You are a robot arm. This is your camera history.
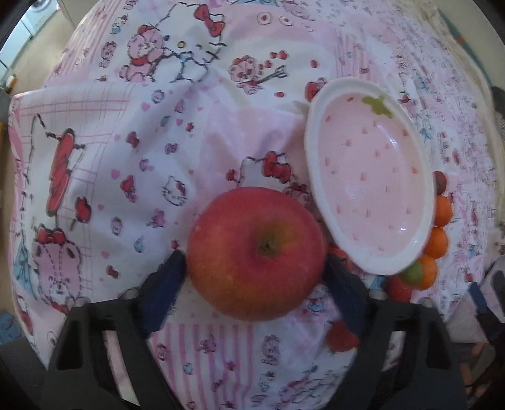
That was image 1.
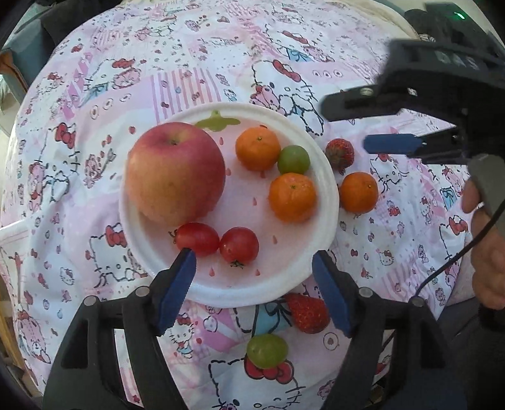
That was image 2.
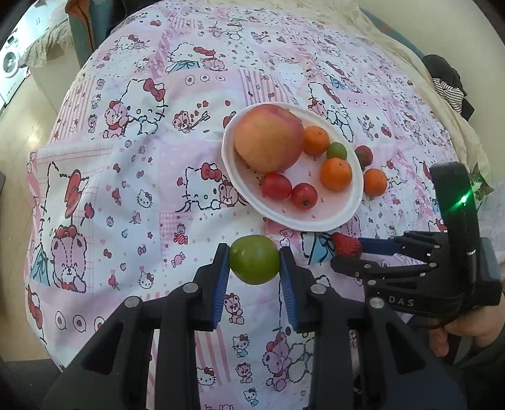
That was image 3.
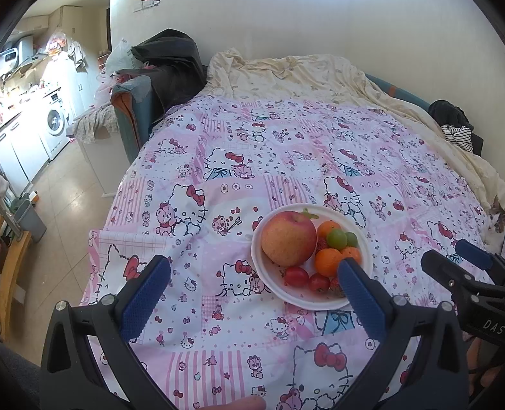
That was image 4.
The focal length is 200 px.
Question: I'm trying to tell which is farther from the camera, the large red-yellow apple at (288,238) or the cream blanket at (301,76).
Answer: cream blanket

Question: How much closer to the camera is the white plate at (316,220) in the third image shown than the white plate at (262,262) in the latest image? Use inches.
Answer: 2.1

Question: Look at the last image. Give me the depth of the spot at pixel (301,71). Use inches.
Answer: 46.0

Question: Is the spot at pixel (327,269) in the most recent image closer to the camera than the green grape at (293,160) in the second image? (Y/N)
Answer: N.

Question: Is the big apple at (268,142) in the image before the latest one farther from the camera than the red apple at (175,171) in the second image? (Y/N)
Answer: Y.

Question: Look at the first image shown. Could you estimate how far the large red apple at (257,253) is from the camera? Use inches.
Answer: 3.1

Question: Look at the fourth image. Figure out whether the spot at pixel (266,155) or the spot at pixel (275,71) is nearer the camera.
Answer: spot at pixel (266,155)

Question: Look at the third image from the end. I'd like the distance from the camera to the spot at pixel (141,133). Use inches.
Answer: 6.7

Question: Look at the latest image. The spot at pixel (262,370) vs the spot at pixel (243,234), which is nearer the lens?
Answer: spot at pixel (262,370)

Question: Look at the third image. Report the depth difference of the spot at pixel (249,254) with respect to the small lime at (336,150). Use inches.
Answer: -5.6

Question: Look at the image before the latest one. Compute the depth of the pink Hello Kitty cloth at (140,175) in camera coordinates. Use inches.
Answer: 7.2

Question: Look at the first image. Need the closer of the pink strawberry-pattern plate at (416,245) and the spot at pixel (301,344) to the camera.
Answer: spot at pixel (301,344)

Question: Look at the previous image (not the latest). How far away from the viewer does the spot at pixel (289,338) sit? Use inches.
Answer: 6.5

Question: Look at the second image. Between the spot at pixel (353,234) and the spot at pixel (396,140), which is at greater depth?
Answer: spot at pixel (353,234)

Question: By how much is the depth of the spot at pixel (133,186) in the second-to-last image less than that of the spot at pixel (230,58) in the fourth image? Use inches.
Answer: 38.0

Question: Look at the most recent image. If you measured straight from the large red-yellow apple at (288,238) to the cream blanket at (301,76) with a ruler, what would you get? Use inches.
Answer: 53.7

